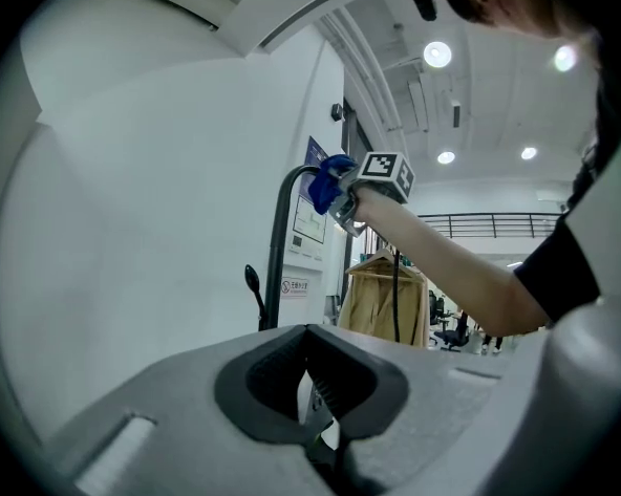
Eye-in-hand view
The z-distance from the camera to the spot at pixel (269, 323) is 0.225 m.
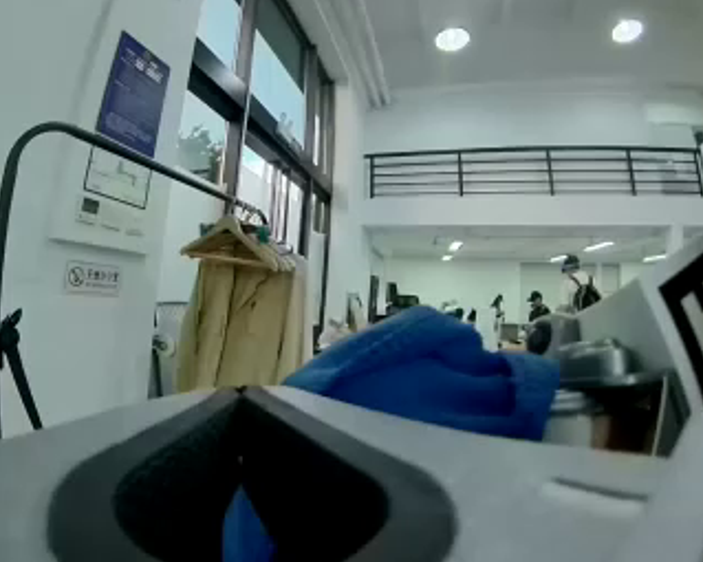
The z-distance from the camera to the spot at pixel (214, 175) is 2.160 m.
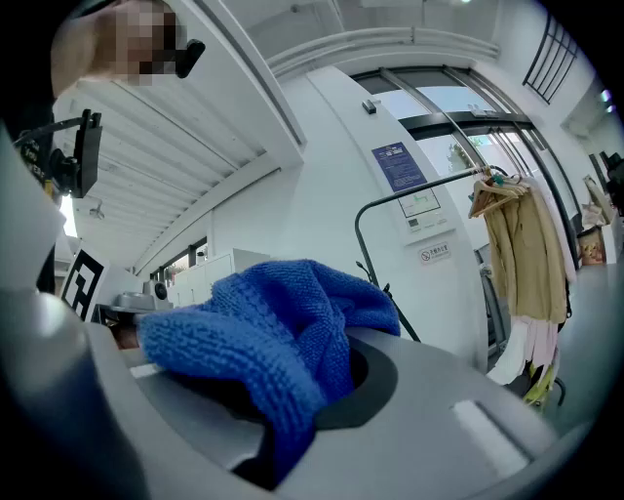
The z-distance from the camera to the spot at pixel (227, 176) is 1.477 m.
